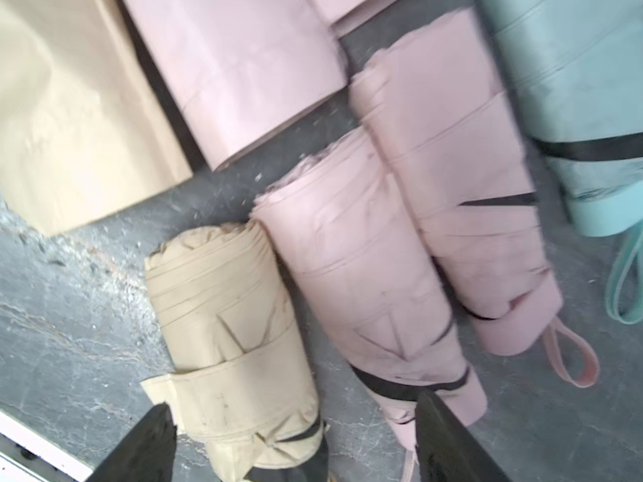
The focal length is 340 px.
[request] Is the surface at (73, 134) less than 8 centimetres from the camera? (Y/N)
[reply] N
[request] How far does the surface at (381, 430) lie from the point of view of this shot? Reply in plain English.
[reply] Roughly 21.3 centimetres.
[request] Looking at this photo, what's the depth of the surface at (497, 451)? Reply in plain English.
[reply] Depth: 23.6 centimetres.
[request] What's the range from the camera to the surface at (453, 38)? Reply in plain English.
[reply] It's roughly 14.9 centimetres from the lens.
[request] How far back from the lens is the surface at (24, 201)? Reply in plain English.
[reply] Close to 13.0 centimetres.
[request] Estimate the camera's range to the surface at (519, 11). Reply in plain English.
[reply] 17.6 centimetres.
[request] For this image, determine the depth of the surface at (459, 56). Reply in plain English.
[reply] I'd say 15.1 centimetres.
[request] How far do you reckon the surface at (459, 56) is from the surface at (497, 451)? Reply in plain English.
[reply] Around 22.6 centimetres, point to point.
